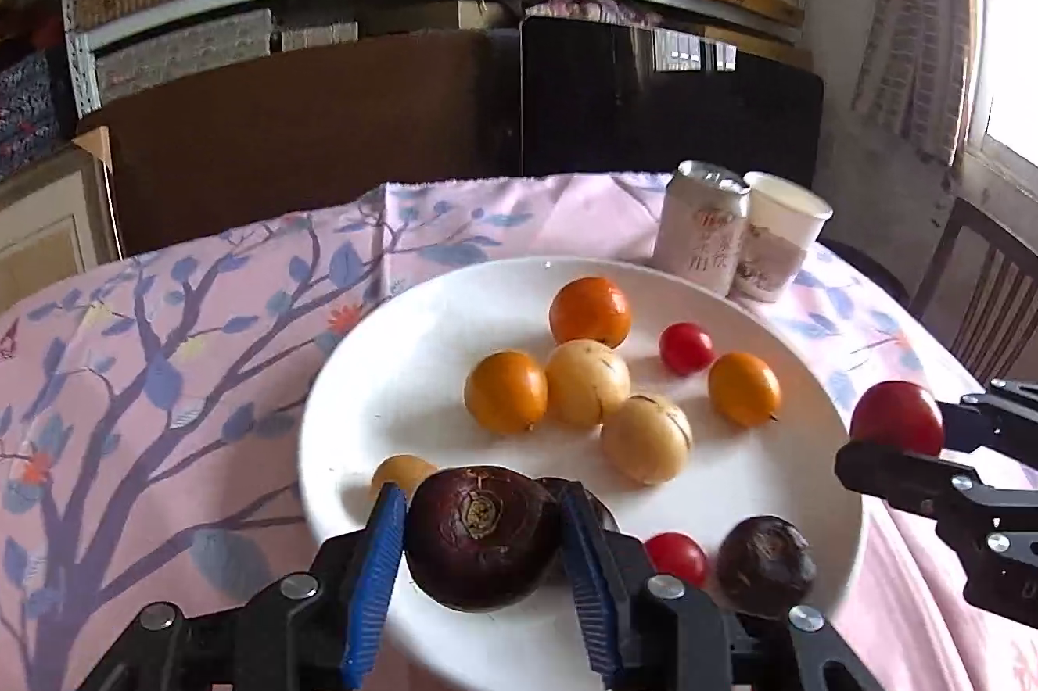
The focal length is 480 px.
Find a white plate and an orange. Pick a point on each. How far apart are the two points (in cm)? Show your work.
White plate: pixel (385, 394), depth: about 22.9 cm
Orange: pixel (589, 309), depth: about 23.8 cm
Gap across the image: about 10.9 cm
Depth gap = 23.8 - 22.9 = 0.9 cm
Distance = sqrt(gap across the image^2 + depth gap^2) = sqrt(10.9^2 + 0.9^2) = 10.9 cm
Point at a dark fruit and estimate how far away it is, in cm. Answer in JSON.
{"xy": [480, 528], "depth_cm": 11.4}
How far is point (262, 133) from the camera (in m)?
0.797
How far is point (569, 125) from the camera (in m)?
0.899
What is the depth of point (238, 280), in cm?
32.7
